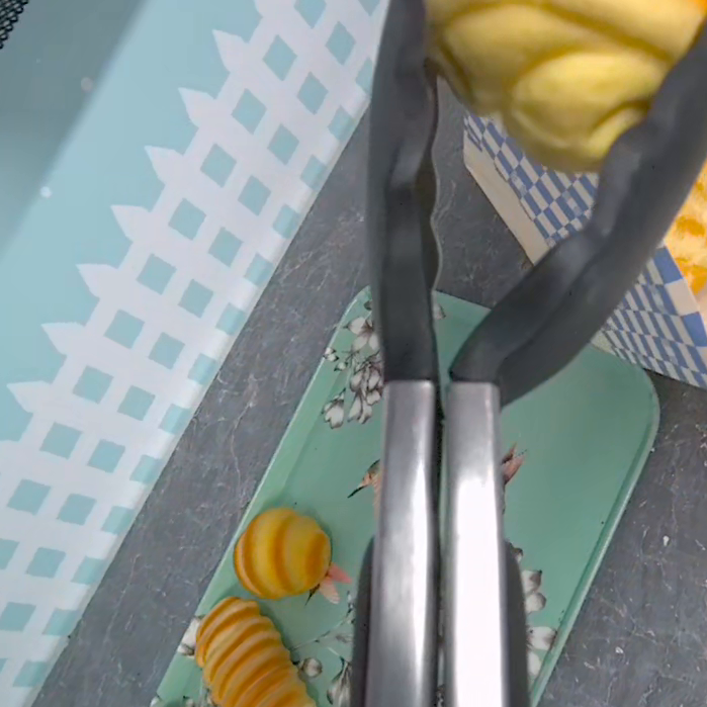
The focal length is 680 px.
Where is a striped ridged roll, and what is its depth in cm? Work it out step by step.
Pixel: (255, 684)
Endpoints: (219, 706), (296, 668)
Size in the image = sqrt((296 - 219)**2 + (706 - 668)**2) = 86 px
True size ~ 6.4 cm
Depth = focal length * true size / size in the image = 680 * 6.4 / 86 = 50.6 cm
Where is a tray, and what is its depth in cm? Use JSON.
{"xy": [579, 431], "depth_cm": 48.4}
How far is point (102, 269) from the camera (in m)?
0.642
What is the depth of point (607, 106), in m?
0.105
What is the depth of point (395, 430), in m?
0.089
